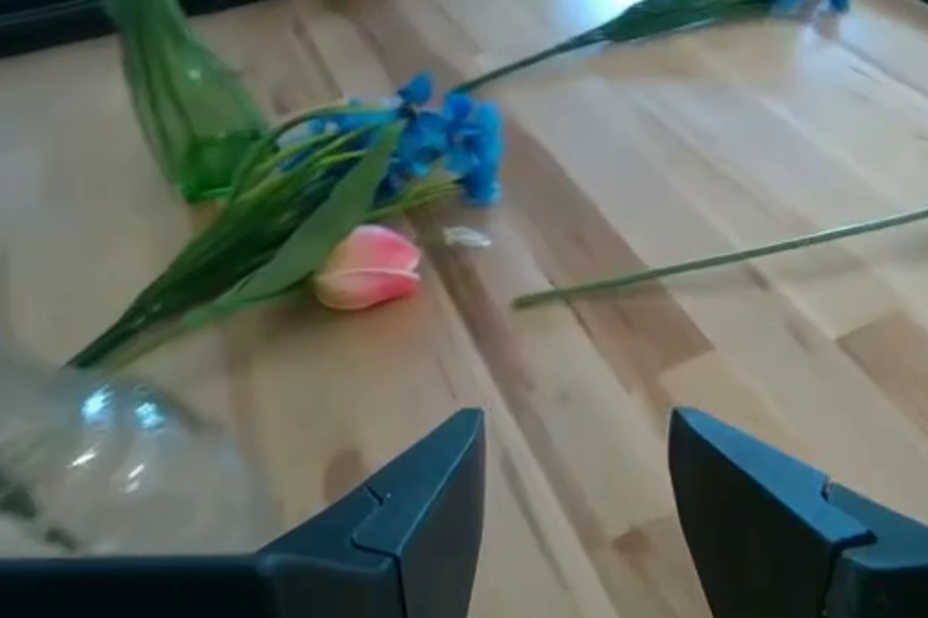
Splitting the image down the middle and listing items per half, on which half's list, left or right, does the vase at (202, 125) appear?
Left.
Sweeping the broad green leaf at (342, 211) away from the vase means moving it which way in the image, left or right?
Right.
